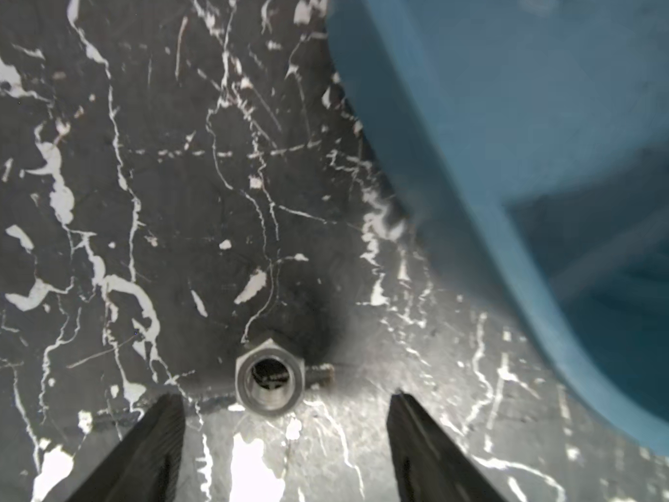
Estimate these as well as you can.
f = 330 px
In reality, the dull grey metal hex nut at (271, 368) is 2.4 cm wide.
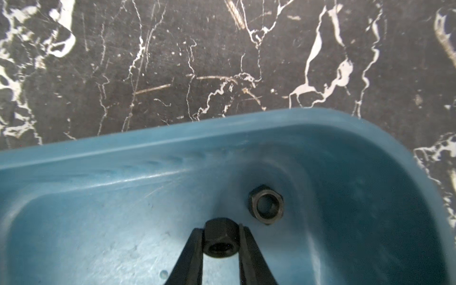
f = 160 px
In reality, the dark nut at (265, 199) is 2.5 cm wide.
